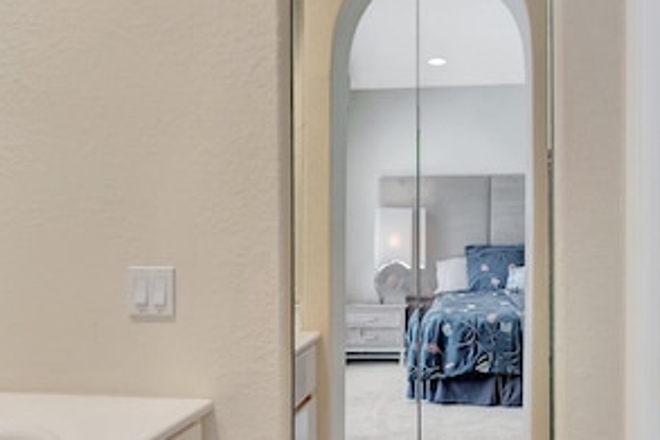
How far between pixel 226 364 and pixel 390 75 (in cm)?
88

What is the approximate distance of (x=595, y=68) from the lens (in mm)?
1481

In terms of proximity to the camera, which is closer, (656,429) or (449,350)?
(656,429)

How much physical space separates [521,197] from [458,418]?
0.64m

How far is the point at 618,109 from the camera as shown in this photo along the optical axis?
1455 millimetres

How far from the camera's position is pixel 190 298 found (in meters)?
1.66

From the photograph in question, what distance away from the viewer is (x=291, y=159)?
1.70 metres

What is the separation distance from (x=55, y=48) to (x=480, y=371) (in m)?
1.40

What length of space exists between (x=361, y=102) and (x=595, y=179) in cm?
69

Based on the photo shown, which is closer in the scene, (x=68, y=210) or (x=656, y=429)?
(x=656, y=429)

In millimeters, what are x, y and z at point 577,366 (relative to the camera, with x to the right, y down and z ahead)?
(590, 347, 1439)

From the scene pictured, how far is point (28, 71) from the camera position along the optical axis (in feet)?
5.90

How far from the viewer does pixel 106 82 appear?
69.0 inches

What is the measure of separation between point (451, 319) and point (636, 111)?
30.2 inches

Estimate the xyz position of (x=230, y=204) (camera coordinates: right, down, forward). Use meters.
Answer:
(-0.23, -0.03, 1.65)

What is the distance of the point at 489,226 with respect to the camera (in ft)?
5.68

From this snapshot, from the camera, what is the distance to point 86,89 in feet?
5.79

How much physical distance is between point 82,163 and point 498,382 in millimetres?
1238

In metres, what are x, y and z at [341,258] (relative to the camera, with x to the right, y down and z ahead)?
(0.04, 0.11, 1.82)

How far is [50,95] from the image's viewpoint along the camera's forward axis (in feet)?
5.84

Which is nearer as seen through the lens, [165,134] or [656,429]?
[656,429]
